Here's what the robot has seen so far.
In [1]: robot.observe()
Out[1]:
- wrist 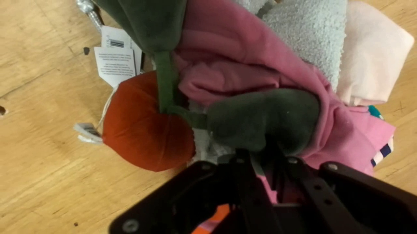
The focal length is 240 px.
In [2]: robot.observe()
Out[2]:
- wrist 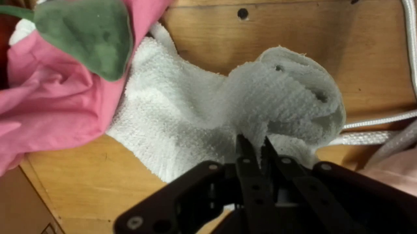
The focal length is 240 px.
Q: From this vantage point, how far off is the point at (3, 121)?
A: 23.8 cm
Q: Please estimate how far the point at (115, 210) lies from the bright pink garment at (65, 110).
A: 19.0 cm
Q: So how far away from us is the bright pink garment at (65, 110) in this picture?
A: 25.1 cm
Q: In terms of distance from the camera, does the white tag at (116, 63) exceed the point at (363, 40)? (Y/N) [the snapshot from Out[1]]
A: Y
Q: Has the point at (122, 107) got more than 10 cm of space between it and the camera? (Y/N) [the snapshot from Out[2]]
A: Y
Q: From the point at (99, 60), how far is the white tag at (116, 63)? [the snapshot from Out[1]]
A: 1.4 cm
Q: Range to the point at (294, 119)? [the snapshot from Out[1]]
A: 14.8 cm
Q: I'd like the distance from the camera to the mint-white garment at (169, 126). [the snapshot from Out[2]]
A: 18.6 cm
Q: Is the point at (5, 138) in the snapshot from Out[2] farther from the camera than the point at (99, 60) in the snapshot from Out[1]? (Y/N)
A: Y
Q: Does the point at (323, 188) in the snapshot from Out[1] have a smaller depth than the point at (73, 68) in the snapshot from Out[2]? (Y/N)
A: Y
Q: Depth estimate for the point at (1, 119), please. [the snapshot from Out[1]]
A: 20.6 cm
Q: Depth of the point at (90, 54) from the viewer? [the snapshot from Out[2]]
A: 19.0 cm
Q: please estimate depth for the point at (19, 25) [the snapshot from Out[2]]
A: 23.6 cm
